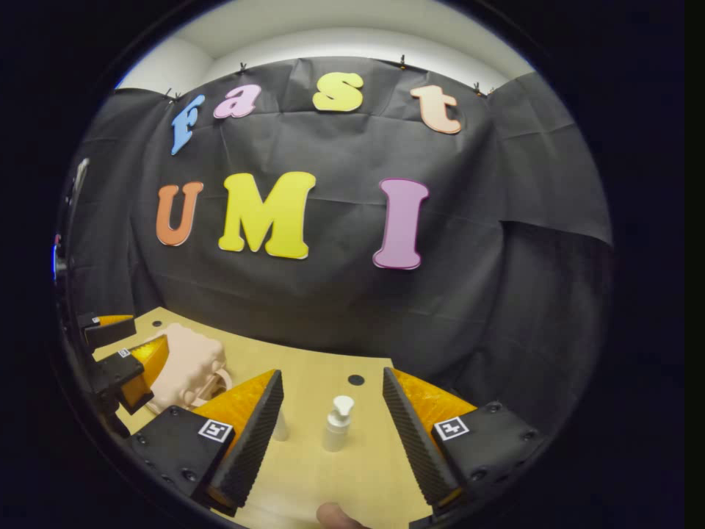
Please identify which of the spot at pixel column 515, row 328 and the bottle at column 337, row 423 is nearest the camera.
The bottle at column 337, row 423
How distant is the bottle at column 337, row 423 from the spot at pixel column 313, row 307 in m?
0.503 m
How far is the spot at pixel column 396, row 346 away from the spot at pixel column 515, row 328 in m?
0.471 m
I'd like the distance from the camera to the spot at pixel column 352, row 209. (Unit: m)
0.752 m
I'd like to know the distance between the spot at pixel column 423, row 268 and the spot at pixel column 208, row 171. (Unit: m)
0.921 m
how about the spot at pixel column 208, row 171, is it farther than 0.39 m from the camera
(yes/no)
Yes
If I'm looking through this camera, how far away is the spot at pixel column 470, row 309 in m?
0.800 m
